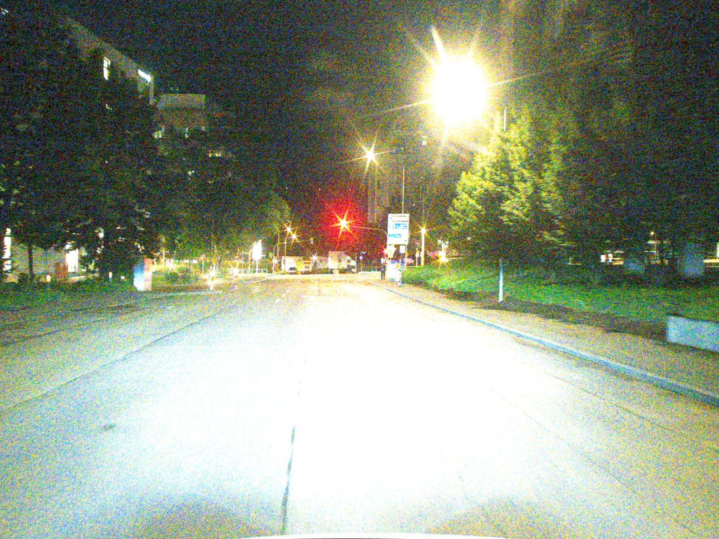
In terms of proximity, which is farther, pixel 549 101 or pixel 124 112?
pixel 124 112

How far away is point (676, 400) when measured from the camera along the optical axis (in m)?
8.92

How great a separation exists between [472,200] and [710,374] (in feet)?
62.1

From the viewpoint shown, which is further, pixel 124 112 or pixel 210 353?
pixel 124 112

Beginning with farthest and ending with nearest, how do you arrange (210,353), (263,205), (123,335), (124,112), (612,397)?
(263,205), (124,112), (123,335), (210,353), (612,397)

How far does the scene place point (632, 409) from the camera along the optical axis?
824 cm

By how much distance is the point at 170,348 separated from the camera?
1303 centimetres

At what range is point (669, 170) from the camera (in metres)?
15.3

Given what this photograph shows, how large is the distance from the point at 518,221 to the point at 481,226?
7308mm

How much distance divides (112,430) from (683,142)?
12608mm

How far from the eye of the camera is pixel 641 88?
1559 centimetres

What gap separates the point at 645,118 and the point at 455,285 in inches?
986

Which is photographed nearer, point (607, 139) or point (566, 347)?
point (566, 347)

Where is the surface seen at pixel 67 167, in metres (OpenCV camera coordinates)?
(-8.90, -2.96, 21.91)

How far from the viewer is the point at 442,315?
2365cm

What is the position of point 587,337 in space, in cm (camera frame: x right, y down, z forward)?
(483, 138, 1548)

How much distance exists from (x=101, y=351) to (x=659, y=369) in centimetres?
888

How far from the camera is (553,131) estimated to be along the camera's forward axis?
66.6 ft

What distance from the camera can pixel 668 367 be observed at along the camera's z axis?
1105cm

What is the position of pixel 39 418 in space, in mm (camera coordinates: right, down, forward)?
(-3061, 1363, 6888)

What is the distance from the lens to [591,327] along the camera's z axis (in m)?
18.1

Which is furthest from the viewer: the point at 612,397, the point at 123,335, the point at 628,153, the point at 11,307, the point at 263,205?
the point at 263,205

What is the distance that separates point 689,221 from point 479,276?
25378mm
